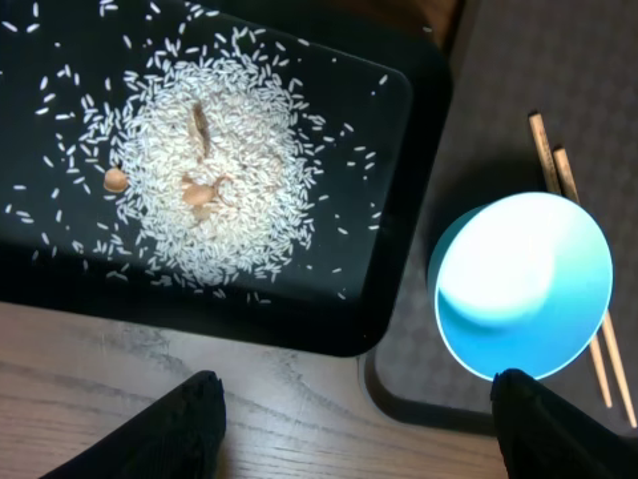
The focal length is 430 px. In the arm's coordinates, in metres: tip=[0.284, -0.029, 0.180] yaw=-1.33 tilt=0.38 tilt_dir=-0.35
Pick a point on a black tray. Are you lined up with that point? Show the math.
Black tray: pixel (318, 323)
Where the gripper would land: (289, 250)
Error right in the picture ~ 0.018 m
Error up in the picture ~ -0.050 m
Picture right, in the arm's axes = (cos(yaw), sin(yaw)) = (cos(-1.33), sin(-1.33)) = (0.238, -0.971)
Picture up, in the arm's axes = (-sin(yaw), cos(yaw)) = (0.971, 0.238)
Move = error right * picture right + error up * picture up = 0.018 * (0.238, -0.971) + (-0.050) * (0.971, 0.238) = (-0.044, -0.029) m
Goal = tip + move = (0.284, -0.029) + (-0.044, -0.029) = (0.240, -0.058) m
Distance to move = sqrt((-0.044)**2 + (-0.029)**2) = 0.053 m
Lined up (within 0.02 m)? 0.053 >= 0.02, so no
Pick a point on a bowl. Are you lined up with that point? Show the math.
Bowl: pixel (521, 257)
Where the gripper would land: (289, 250)
Error right in the picture ~ 0.162 m
Error up in the picture ~ -0.009 m
Picture right, in the arm's axes = (cos(yaw), sin(yaw)) = (cos(-1.33), sin(-1.33)) = (0.238, -0.971)
Picture up, in the arm's axes = (-sin(yaw), cos(yaw)) = (0.971, 0.238)
Move = error right * picture right + error up * picture up = 0.162 * (0.238, -0.971) + (-0.009) * (0.971, 0.238) = (0.030, -0.159) m
Goal = tip + move = (0.284, -0.029) + (0.030, -0.159) = (0.314, -0.188) m
Distance to move = sqrt(0.030**2 + (-0.159)**2) = 0.162 m
Lined up (within 0.02 m)? 0.162 >= 0.02, so no
